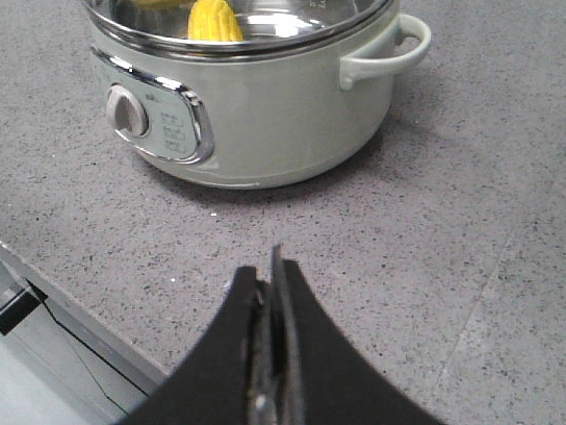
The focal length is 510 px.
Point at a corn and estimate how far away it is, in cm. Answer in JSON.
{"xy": [212, 21], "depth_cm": 43.1}
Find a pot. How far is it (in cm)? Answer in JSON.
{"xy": [267, 109], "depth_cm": 33.7}
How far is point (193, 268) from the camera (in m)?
0.37
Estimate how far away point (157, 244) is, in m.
0.38
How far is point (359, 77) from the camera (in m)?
0.33
